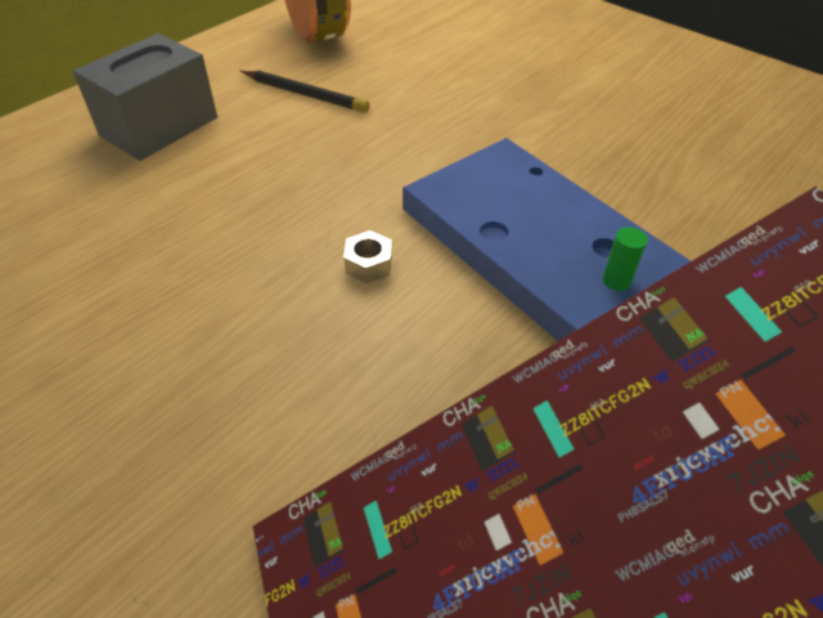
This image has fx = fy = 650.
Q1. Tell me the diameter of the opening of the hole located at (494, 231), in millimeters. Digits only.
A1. 17

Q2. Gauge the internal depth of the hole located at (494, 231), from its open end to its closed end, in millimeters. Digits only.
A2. 5

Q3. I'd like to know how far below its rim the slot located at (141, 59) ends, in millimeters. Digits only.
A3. 5

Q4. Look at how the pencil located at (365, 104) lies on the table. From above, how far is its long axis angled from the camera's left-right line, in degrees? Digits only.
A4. 26

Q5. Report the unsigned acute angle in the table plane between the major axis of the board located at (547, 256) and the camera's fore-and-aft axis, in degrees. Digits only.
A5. 39

